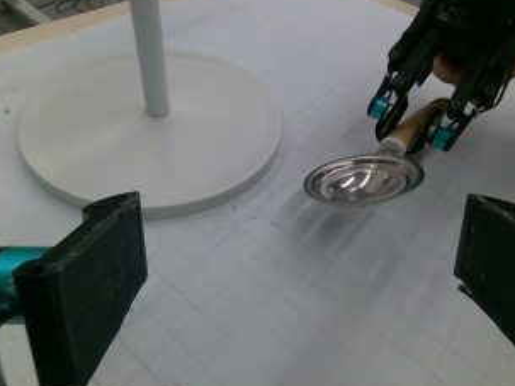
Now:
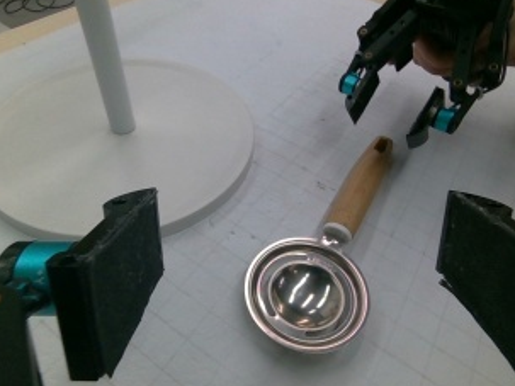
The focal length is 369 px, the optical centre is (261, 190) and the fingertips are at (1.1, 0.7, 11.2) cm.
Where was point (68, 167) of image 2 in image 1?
[104, 143]
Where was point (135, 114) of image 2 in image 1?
[170, 101]
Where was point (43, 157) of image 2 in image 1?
[81, 131]
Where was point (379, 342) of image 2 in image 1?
[391, 337]
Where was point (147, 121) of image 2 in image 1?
[181, 108]
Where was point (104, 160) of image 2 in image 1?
[138, 140]
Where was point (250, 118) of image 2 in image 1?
[280, 113]
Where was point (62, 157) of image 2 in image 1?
[99, 133]
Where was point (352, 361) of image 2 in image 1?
[361, 352]
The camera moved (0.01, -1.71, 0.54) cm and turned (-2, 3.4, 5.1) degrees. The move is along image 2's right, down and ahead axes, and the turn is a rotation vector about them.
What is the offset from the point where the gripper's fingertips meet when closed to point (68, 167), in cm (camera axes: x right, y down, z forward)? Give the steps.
Same point in image 1: (104, 143)
Lens distortion: small
With the camera's turn undone = (104, 143) rotated by (2, -3.4, -5.1) degrees = (72, 144)
Parallax in y = 144 − 167 = -23 px
Pixels from centre = 144 − 190 = -46 px
Depth = (focal length × move down − pixels from centre × move ahead) ÷ parallax = (369 × (-1.71) − (-46) × 0.54) ÷ (-23) = (-630.99 − (-24.84)) ÷ (-23) = -606.15 ÷ (-23) = 26.4 cm
Right of the camera = (x − centre x) × depth ÷ focal length = (68 − 261) × 26.4 ÷ 369 = -13.8 cm
Down from the camera = (y − centre y) × depth ÷ focal length = (167 − 190) × 26.4 ÷ 369 = -1.6 cm
From the fingertips = (right, down, depth) − fingertips = (-13.8, -1.6, 26.4) − (1.1, 0.7, 11.2) = (-14.9, -2.3, 15.2) cm
Between the fingers? no
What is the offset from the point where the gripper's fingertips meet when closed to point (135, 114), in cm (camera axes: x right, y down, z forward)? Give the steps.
Same point in image 1: (170, 101)
Lens distortion: small
With the camera's turn undone = (170, 101) rotated by (2, -3.4, -5.1) degrees = (137, 95)
Parallax in y = 95 − 114 = -19 px
Pixels from centre = 95 − 190 = -95 px
Depth = (focal length × move down − pixels from centre × move ahead) ÷ parallax = (369 × (-1.71) − (-95) × 0.54) ÷ (-19) = (-630.99 − (-51.3)) ÷ (-19) = -579.69 ÷ (-19) = 30.5 cm
Right of the camera = (x − centre x) × depth ÷ focal length = (135 − 261) × 30.5 ÷ 369 = -10.4 cm
Down from the camera = (y − centre y) × depth ÷ focal length = (114 − 190) × 30.5 ÷ 369 = -6.3 cm
From the fingertips = (right, down, depth) − fingertips = (-10.4, -6.3, 30.5) − (1.1, 0.7, 11.2) = (-11.5, -7.0, 19.3) cm
Between the fingers? no
